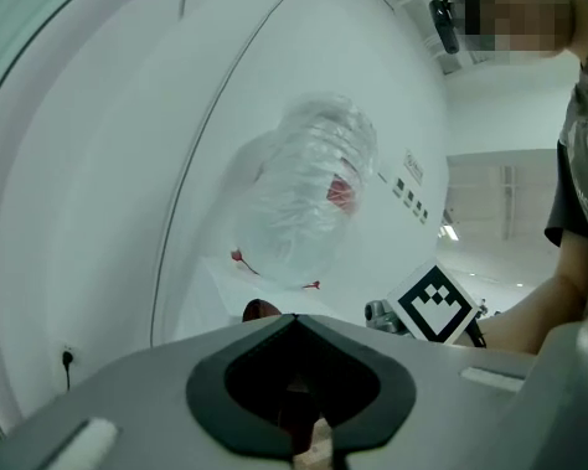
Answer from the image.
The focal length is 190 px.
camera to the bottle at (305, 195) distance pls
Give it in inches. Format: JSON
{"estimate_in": 13.2}
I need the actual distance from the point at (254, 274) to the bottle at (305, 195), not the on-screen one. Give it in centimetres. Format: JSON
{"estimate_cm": 19.1}
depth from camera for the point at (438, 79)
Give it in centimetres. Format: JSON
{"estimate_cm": 119.6}
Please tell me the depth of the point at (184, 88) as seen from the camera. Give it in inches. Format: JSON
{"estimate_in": 14.6}
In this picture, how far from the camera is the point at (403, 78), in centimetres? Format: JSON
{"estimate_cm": 86.9}
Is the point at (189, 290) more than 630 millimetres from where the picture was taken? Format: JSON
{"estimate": false}
